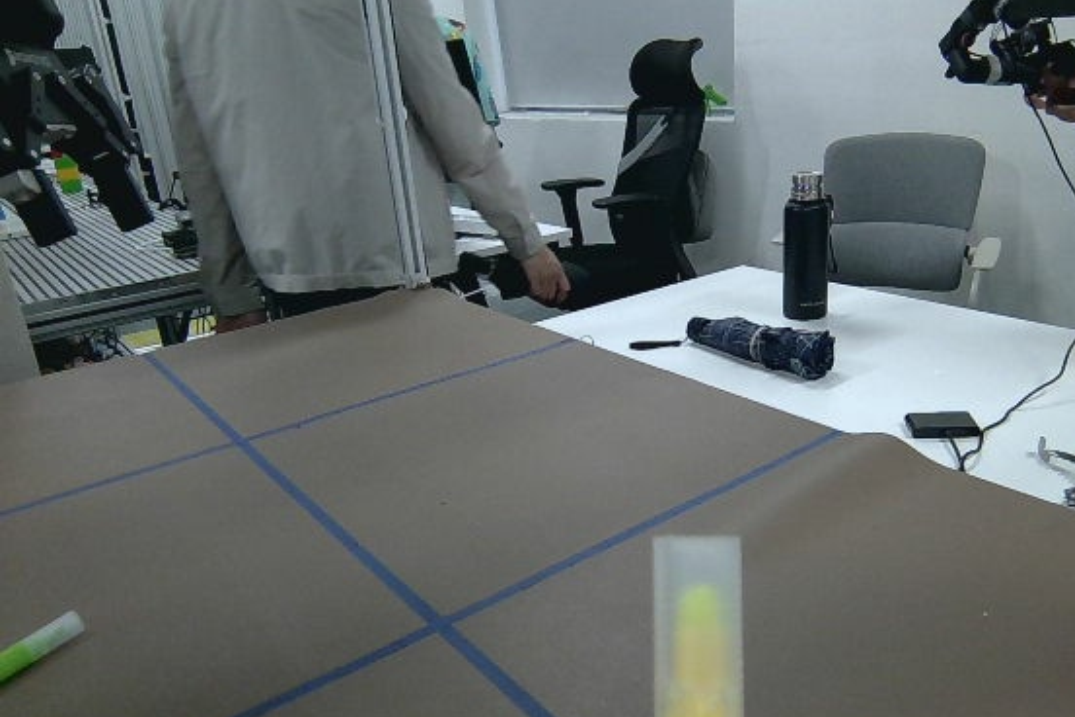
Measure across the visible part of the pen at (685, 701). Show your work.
Real size ≈ 1.4 cm
Opposite edges: (655, 701), (741, 701)
Apparent size = 741 - 655 = 86 px
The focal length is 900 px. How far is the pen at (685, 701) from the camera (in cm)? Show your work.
Distance = focal length * real size / apparent size = 900 * 1.4 / 86 = 14.7 cm
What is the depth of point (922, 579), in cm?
57.7
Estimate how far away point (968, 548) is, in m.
0.607
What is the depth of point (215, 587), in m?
0.628
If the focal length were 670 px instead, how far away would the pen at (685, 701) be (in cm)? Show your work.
Distance = focal length * real size / apparent size = 670 * 1.4 / 86 = 10.9 cm
